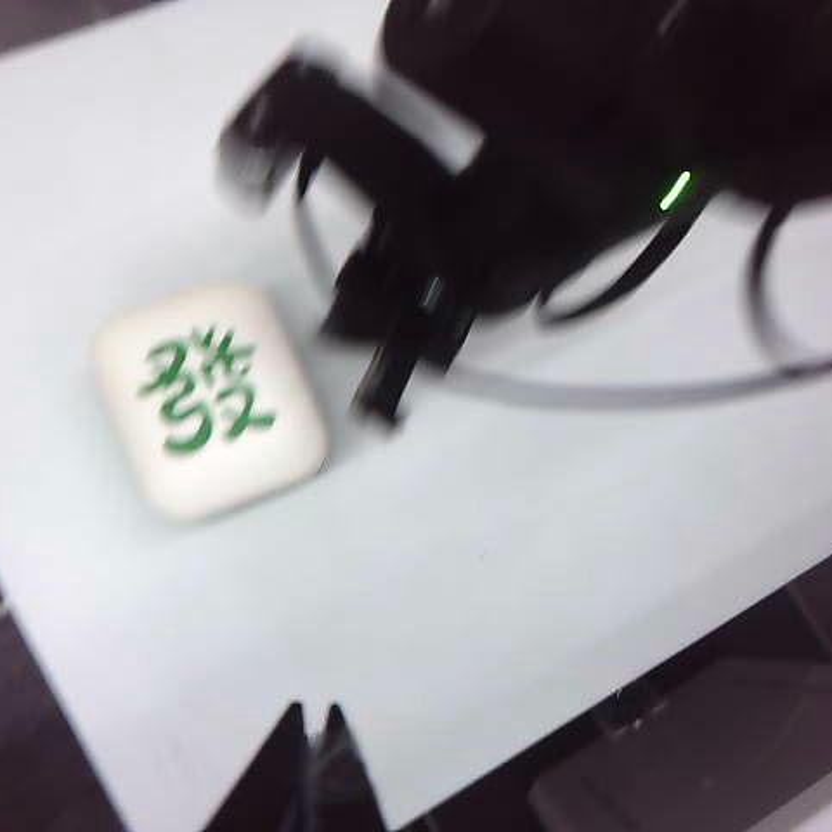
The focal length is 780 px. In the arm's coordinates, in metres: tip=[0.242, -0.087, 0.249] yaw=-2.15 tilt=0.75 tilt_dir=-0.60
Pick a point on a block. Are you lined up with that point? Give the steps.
Block: pixel (212, 404)
Spot straight below the gripper: (350, 640)
Gap right in the picture: about -0.060 m
Gap up in the picture: about 0.098 m
Picture right, in the arm's axes = (cos(yaw), sin(yaw)) = (cos(-2.15), sin(-2.15)) = (-0.547, -0.837)
Picture up, in the arm's axes = (-sin(yaw), cos(yaw)) = (0.837, -0.547)
Move = gap right * picture right + gap up * picture up = -0.060 * (-0.547, -0.837) + 0.098 * (0.837, -0.547) = (0.115, -0.003) m
New position = tip + move = (0.242, -0.087) + (0.115, -0.003) = (0.357, -0.090) m
Distance to move = sqrt(0.115^2 + (-0.003)^2) = 0.115 m
Lined up (within 0.02 m)? 0.115 >= 0.02, so no
